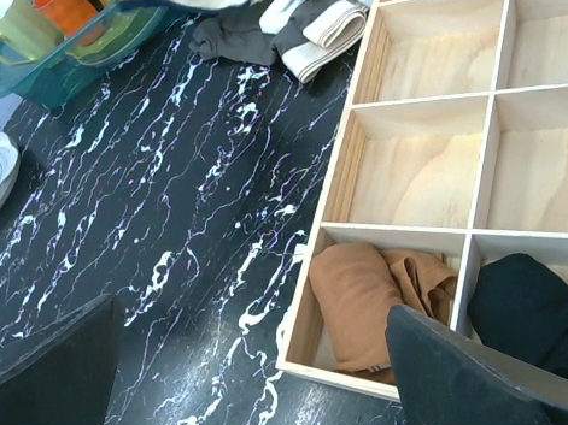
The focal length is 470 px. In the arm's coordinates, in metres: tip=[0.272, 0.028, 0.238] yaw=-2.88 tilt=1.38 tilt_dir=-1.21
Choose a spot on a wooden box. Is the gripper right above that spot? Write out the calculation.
Wooden box: at (486, 140)
Spot straight below the gripper: (404, 415)
Offset right in the image ~ 0.093 m
Offset up in the image ~ 0.165 m
Image right, in the arm's axes = (cos(yaw), sin(yaw)) = (cos(-2.88), sin(-2.88)) = (-0.966, -0.259)
Image up, in the arm's axes = (-sin(yaw), cos(yaw)) = (0.259, -0.966)
Move = offset right * image right + offset up * image up = 0.093 * (-0.966, -0.259) + 0.165 * (0.259, -0.966) = (-0.047, -0.183) m
Target = tip + move = (0.272, 0.028) + (-0.047, -0.183) = (0.225, -0.155) m
Distance to move = sqrt((-0.047)**2 + (-0.183)**2) = 0.189 m
Lined up (within 0.02 m)? 0.189 >= 0.02, so no
